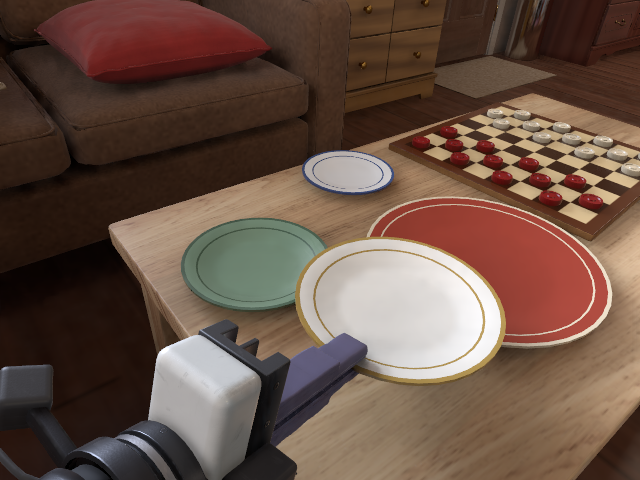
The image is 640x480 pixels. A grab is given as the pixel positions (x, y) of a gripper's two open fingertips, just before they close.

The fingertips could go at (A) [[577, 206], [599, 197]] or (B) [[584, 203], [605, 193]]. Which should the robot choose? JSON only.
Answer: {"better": "A", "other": "finger_hits_object"}

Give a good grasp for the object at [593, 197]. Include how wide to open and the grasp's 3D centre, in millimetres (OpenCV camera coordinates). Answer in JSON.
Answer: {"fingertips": [[571, 193], [610, 213]], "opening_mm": 62, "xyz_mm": [392, -53, 696]}

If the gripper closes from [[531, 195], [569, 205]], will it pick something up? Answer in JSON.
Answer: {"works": true}

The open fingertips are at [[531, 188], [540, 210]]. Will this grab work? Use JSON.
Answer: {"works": false, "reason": "slips"}

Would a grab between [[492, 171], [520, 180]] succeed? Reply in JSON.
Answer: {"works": false, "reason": "slips"}

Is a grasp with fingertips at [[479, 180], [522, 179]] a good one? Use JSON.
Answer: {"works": true}

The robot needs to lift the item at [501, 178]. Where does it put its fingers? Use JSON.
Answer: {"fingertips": [[484, 176], [518, 183]]}

